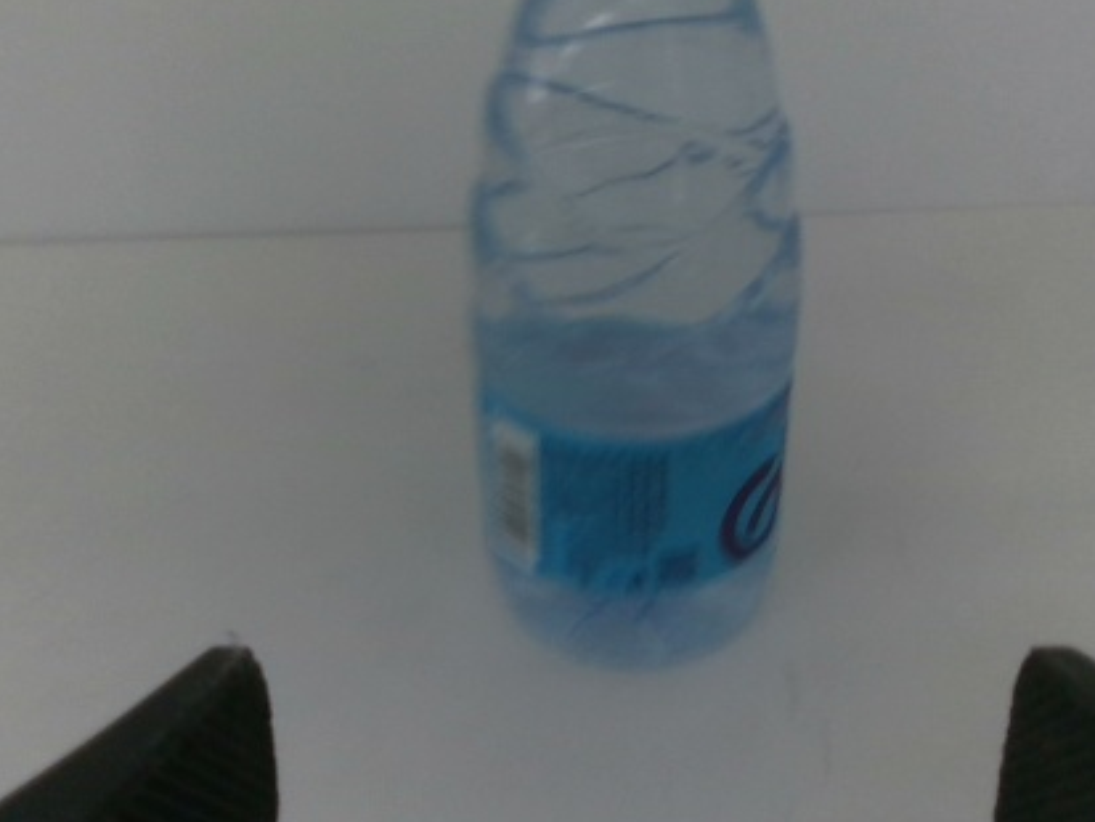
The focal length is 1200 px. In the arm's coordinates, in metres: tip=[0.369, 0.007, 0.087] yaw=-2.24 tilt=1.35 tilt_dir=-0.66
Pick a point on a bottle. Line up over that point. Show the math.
Bottle: pixel (629, 391)
Going straight down, the gripper lands: below the picture
Error right in the picture ≈ 0.003 m
Error up in the picture ≈ 0.103 m
Picture right, in the arm's axes = (cos(yaw), sin(yaw)) = (cos(-2.24), sin(-2.24)) = (-0.620, -0.784)
Picture up, in the arm's axes = (-sin(yaw), cos(yaw)) = (0.784, -0.620)
Move = error right × picture right + error up × picture up = 0.003 × (-0.620, -0.784) + 0.103 × (0.784, -0.620) = (0.079, -0.066) m
Goal = tip + move = (0.369, 0.007) + (0.079, -0.066) = (0.448, -0.059) m
Length of the move = √(0.079² + (-0.066)²) = 0.103 m
Already lined up (within 0.02 m)? 0.103 ≥ 0.02, so no
